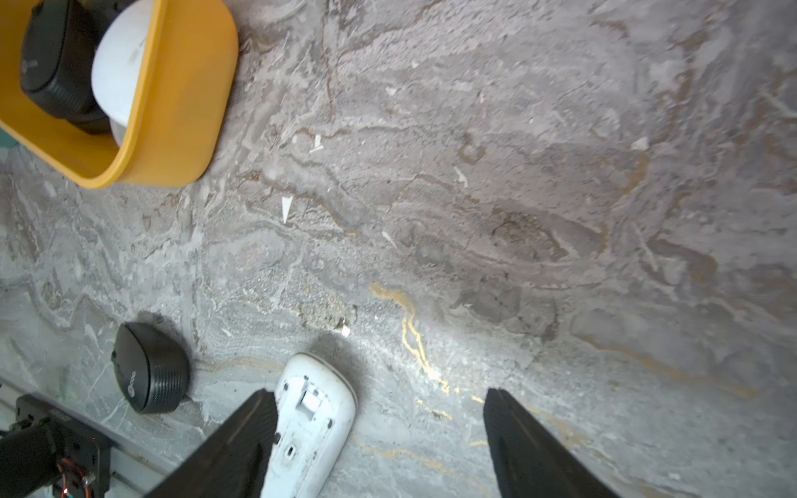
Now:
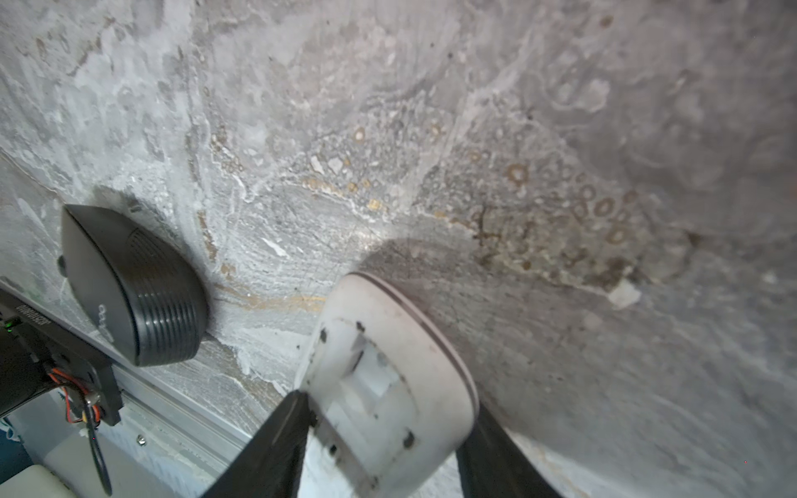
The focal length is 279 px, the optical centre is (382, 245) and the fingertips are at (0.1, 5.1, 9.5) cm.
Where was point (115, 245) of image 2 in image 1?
[148, 340]
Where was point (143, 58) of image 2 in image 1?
[180, 252]
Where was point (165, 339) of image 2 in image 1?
[163, 395]
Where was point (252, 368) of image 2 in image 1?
[209, 415]
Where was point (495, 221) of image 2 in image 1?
[304, 308]
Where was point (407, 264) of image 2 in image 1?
[279, 331]
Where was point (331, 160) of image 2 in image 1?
[249, 289]
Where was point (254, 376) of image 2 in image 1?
[210, 421]
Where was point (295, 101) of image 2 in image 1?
[237, 267]
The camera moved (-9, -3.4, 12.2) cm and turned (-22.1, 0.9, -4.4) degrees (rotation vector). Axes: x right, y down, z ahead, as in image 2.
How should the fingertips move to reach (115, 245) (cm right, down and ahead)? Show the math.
Same point in image 1: (148, 340)
Lens distortion: small, but non-square pixels can throw off triangulation
Depth ≈ 12.1 cm
Right of the camera = (x - centre x) × depth / focal length = (115 - 382) × 12.1 / 279 = -11.6 cm
Down from the camera = (y - centre y) × depth / focal length = (245 - 245) × 12.1 / 279 = 0.0 cm
From the fingertips = (right, down, depth) - fingertips = (-11.6, 0.0, 12.1) - (0.1, 5.1, 9.5) = (-11.7, -5.1, 2.6) cm
Is that point where the fingertips would close? no
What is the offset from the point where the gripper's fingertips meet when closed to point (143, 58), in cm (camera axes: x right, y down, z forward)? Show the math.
Same point in image 1: (180, 252)
Lens distortion: small, but non-square pixels can throw off triangulation
Depth ≈ 10.6 cm
Right of the camera ≈ -9.1 cm
Down from the camera ≈ -6.6 cm
From the fingertips = (right, down, depth) - fingertips = (-9.1, -6.6, 10.6) - (0.1, 5.1, 9.5) = (-9.2, -11.7, 1.1) cm
Is that point where the fingertips would close? no
